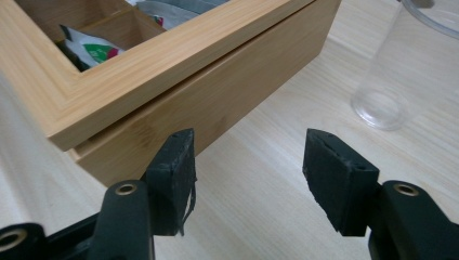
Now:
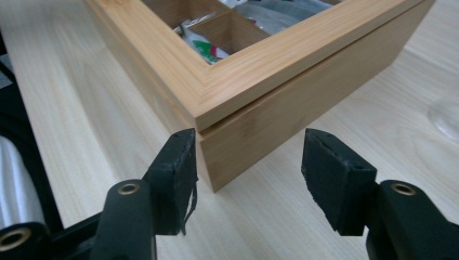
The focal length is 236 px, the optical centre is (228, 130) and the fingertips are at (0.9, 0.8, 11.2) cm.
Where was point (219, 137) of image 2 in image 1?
[105, 152]
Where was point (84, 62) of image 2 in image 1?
out of view
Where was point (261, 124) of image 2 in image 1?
[164, 130]
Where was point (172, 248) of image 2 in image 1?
out of view
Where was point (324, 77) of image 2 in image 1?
[232, 75]
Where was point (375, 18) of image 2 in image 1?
[273, 11]
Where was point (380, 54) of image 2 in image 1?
[299, 46]
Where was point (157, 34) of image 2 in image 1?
[24, 39]
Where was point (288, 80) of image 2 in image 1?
[179, 83]
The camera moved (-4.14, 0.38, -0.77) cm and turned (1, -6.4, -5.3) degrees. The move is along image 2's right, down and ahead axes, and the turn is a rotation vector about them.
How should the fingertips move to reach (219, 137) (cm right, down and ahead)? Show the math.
Match in image 1: (105, 152)
Lens distortion: small
Corrected for the turn = (105, 152) rotated by (-1, 6.4, 5.3) degrees = (135, 145)
Disparity in x = 135 - 219 = -84 px
Pixels from centre = 135 - 228 = -93 px
Depth = (focal length * move right - pixels from centre * move ahead) / disparity = (236 * (-4.14) - (-93) * (-0.77)) / (-84) = (-977.04 - 71.61) / (-84) = -1048.65 / (-84) = 12.5 cm
Right of the camera = (x - centre x) * depth / focal length = (219 - 228) * 12.5 / 236 = -0.5 cm
Down from the camera = (y - centre y) * depth / focal length = (137 - 130) * 12.5 / 236 = 0.4 cm
Offset = (right, down, depth) - fingertips = (-0.5, 0.4, 12.5) - (0.9, 0.8, 11.2) = (-1.4, -0.4, 1.3) cm
Between the fingers? maybe
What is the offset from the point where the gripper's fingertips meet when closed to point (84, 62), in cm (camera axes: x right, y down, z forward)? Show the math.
Match in image 1: out of view, so can't triangulate
Depth by eye ≈ 26.6 cm
Right of the camera ≈ -16.4 cm
Down from the camera ≈ -7.8 cm
Offset = (right, down, depth) - fingertips = (-16.4, -7.8, 26.6) - (0.9, 0.8, 11.2) = (-17.3, -8.6, 15.4) cm
Between the fingers? no
